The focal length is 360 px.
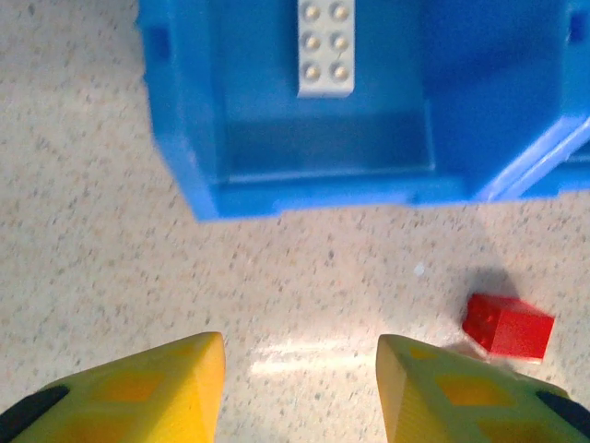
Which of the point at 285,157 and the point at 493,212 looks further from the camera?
the point at 493,212

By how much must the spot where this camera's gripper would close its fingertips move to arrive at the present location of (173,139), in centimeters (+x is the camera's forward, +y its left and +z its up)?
(2.6, 4.2, 6.1)

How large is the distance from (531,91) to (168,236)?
207 millimetres

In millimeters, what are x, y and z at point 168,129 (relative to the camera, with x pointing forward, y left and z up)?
(118, 42, 30)

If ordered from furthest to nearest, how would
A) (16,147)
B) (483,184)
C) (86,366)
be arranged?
1. (86,366)
2. (16,147)
3. (483,184)

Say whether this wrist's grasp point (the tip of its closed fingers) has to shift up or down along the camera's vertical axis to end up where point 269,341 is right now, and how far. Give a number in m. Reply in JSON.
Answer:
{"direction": "down", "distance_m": 0.049}

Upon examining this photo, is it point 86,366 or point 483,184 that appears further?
point 86,366

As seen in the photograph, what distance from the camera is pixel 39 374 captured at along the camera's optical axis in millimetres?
239

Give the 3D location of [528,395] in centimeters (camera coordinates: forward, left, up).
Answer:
(6.0, -4.0, -3.0)

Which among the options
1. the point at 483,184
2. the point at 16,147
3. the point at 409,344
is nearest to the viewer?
the point at 409,344

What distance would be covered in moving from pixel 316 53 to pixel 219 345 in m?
0.171

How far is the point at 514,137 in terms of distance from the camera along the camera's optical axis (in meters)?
0.148

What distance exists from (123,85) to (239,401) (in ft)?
0.733

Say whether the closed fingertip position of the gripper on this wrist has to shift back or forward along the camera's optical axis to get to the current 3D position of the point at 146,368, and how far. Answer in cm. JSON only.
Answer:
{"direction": "back", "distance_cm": 2.3}

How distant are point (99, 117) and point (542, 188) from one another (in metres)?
0.259

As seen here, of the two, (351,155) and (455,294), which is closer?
(351,155)

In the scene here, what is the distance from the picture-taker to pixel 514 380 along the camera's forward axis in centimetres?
6.6

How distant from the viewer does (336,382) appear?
0.844 ft

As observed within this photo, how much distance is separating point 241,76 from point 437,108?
119mm

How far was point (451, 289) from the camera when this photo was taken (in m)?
0.254

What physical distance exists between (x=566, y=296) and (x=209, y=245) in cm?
26.0

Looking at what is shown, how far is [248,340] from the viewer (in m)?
0.247

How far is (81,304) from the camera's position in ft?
0.771

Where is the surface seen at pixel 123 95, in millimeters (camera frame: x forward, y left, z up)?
(218, 105, 77)

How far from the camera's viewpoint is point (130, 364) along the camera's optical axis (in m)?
0.071

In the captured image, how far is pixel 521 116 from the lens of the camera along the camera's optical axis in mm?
144

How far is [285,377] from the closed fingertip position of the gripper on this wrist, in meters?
0.178
